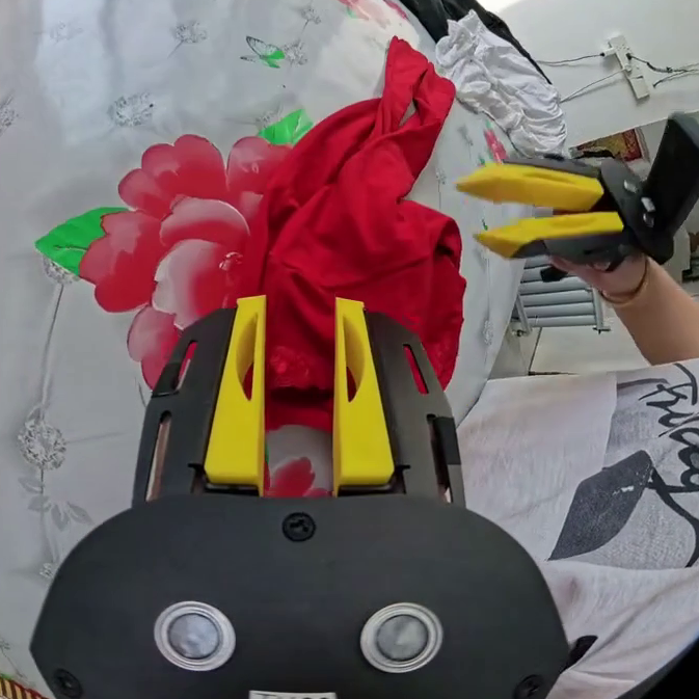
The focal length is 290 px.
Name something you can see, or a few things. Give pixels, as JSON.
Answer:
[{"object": "red long sleeve", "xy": [354, 230]}, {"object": "floral bed cover", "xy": [63, 53]}]

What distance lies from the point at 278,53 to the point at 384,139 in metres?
0.182

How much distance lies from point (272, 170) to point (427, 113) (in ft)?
1.074

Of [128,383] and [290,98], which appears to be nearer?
[128,383]

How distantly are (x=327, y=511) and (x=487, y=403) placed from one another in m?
0.463

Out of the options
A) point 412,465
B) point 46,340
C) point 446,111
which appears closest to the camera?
point 412,465

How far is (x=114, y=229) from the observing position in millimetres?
163

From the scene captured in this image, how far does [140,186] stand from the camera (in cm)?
17.1

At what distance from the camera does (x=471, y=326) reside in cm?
45.1

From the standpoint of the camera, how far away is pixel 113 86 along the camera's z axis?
0.438 feet

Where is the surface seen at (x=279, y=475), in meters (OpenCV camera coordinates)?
(-0.062, 0.121, 0.263)

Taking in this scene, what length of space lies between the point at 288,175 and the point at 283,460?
0.886 ft

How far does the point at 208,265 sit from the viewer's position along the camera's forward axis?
0.212m

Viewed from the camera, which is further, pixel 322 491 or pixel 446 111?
pixel 446 111

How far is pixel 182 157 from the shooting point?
0.617 feet

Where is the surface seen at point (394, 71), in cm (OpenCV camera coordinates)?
(10.0, -47.3, 35.8)

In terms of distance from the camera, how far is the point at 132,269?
0.577 ft

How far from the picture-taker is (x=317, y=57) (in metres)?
0.269
